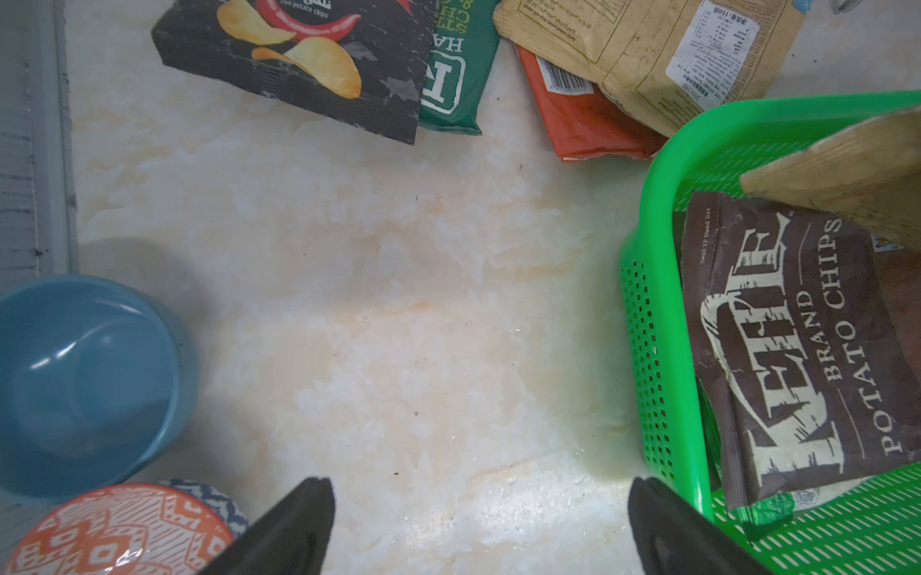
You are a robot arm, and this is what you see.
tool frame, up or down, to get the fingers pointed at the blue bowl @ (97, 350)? down
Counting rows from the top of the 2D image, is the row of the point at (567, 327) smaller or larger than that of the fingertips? smaller
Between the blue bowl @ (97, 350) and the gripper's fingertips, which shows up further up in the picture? the blue bowl @ (97, 350)
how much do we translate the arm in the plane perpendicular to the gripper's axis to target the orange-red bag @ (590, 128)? right by 3.6 inches and up by 3.5 inches
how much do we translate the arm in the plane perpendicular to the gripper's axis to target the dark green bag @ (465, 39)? left by 0.1 inches and up by 5.7 inches
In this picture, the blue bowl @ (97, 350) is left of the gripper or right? left
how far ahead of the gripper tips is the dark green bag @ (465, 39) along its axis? 9.6 inches
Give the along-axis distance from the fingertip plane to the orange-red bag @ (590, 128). 8.3 inches
